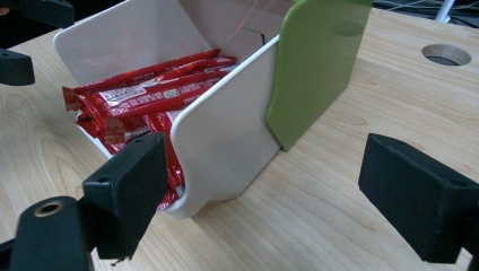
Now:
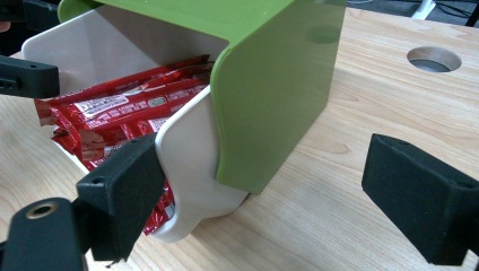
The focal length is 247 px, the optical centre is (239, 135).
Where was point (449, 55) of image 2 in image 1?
[460, 53]
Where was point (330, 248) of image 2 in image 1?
[348, 195]
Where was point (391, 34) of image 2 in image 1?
[408, 32]
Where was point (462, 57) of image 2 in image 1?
[472, 54]
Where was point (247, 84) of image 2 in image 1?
[300, 40]
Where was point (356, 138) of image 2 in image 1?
[372, 113]
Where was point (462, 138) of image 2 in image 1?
[467, 119]
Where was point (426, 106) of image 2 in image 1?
[436, 92]
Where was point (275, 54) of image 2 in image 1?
[321, 21]
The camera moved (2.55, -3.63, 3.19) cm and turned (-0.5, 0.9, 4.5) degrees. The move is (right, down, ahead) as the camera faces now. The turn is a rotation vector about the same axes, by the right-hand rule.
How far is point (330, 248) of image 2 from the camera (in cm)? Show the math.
Match in image 1: (348, 195)
Lens distortion: small
Corrected for the turn = (348, 195) rotated by (0.5, -0.9, -4.5) degrees = (347, 184)
Disparity in y = 184 - 248 = -64 px
Pixels from centre = 184 - 135 = 49 px
Depth = (focal length * move down - pixels from centre * move ahead) / disparity = (247 * (-3.63) - 49 * 3.19) / (-64) = (-896.61 - 156.31) / (-64) = -1052.92 / (-64) = 16.5 cm
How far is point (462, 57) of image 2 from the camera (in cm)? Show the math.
Match in image 1: (472, 54)
Lens distortion: small
Corrected for the turn = (472, 54) rotated by (0.5, -0.9, -4.5) degrees = (458, 35)
Disparity in y = 35 - 57 = -22 px
Pixels from centre = 35 - 135 = -100 px
Depth = (focal length * move down - pixels from centre * move ahead) / disparity = (247 * (-3.63) - (-100) * 3.19) / (-22) = (-896.61 - (-319)) / (-22) = -577.61 / (-22) = 26.3 cm
